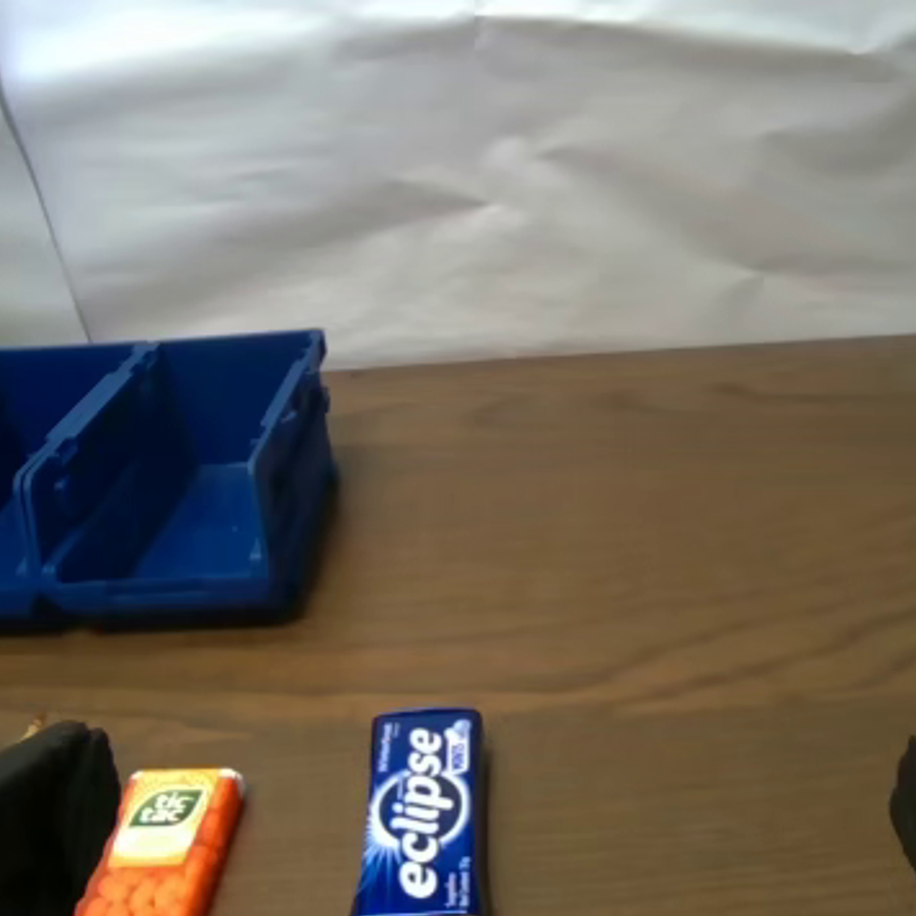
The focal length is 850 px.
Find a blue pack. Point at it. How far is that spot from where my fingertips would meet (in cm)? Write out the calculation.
Where the fingertips would meet: at (513, 732), depth ≈ 9.9 cm
Blue pack: at (427, 796), depth ≈ 26.4 cm
Ahead = object depth - fingertip depth = 26.4 - 9.9 = 16.5 cm
Right of the fingertips ≈ -2.7 cm
Down from the fingertips ≈ 7.1 cm
Straight-line distance = √(ahead² + right² + down²) = √(16.5² + (-2.7)² + 7.1²) = 18.2 cm
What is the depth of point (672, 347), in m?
0.621
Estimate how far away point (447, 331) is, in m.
0.606
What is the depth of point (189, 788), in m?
0.282
